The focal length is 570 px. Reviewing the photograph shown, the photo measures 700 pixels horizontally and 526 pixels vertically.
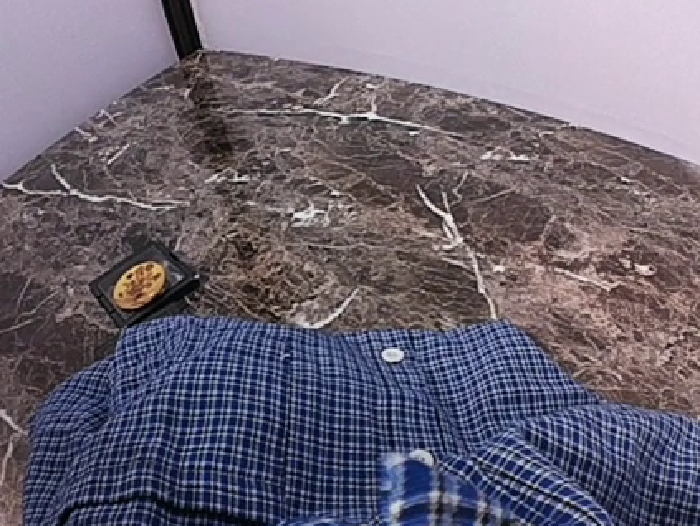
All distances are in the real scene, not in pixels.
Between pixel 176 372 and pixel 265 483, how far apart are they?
7.7 cm

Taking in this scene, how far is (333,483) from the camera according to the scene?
234 millimetres

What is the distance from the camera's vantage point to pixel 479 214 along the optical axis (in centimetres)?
43.5

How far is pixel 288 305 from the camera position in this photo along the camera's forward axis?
0.389 m

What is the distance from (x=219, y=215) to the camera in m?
0.473

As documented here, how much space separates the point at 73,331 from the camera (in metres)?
0.396

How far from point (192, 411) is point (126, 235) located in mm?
277

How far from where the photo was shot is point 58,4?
1.970 ft

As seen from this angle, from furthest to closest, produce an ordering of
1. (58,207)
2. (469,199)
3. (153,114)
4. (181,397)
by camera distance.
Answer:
(153,114) → (58,207) → (469,199) → (181,397)

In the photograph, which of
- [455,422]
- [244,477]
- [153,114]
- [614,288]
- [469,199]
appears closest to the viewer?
[244,477]

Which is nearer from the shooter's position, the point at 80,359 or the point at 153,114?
the point at 80,359

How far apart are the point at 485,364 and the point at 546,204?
0.607 feet

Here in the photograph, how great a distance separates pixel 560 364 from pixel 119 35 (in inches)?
26.97

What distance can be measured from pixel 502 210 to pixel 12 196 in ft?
1.701

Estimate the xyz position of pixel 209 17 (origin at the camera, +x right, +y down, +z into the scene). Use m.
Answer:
(-0.199, -0.353, 0.745)

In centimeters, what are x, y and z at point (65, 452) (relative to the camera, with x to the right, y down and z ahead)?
(-15.1, 9.7, 26.1)

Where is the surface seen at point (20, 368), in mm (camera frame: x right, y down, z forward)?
(-251, 76, 376)

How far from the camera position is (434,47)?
0.572 meters

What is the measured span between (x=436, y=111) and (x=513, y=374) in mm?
336

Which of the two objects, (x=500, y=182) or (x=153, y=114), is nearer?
(x=500, y=182)

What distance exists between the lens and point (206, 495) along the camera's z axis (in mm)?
209

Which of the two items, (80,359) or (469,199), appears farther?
(469,199)

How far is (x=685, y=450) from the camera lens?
21.0 centimetres
